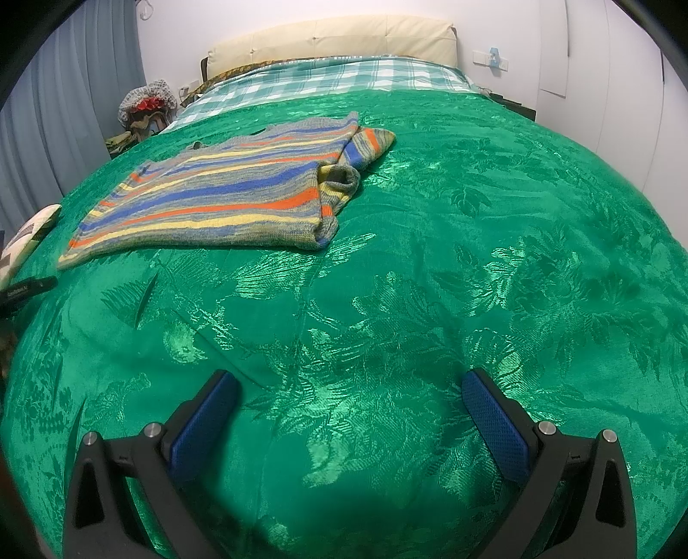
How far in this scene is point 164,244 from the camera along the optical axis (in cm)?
17.6

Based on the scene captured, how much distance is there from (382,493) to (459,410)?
1.75 inches

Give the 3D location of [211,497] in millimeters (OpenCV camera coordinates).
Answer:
(-54, 81, 73)

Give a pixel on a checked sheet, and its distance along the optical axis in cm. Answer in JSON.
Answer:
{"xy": [327, 77], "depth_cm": 99.5}

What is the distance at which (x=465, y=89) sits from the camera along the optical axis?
850 mm

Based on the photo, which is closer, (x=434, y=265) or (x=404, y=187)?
(x=434, y=265)

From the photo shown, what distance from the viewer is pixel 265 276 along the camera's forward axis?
14.5cm

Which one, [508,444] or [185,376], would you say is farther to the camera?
[185,376]

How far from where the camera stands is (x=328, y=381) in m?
0.106

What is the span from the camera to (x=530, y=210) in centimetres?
16.6

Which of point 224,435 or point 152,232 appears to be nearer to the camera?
point 224,435

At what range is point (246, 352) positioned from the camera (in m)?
0.116

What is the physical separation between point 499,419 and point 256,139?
37.9cm

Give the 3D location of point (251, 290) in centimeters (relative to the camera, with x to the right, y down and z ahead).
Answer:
(-5.2, -0.2, 13.9)

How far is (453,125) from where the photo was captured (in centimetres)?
32.3

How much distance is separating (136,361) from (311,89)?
130.3cm

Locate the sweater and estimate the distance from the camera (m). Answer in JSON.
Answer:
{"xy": [223, 198], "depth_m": 0.194}

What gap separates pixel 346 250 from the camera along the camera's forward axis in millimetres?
150

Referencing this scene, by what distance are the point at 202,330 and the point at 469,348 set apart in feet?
0.433
